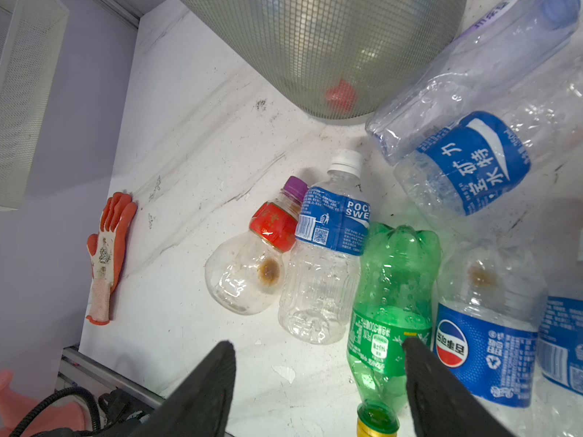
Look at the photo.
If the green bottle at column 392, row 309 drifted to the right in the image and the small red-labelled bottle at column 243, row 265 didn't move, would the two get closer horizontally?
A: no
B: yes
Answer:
A
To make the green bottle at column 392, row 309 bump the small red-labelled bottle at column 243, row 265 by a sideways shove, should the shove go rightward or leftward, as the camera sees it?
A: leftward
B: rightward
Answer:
A
